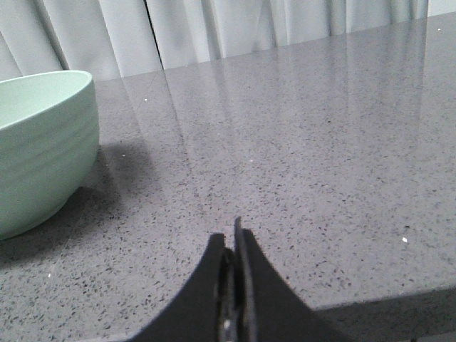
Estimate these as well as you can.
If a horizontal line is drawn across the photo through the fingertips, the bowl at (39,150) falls above it.
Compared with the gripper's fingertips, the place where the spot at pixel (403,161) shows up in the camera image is higher.
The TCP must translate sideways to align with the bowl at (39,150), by 5 inches left.
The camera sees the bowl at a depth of 9 inches.
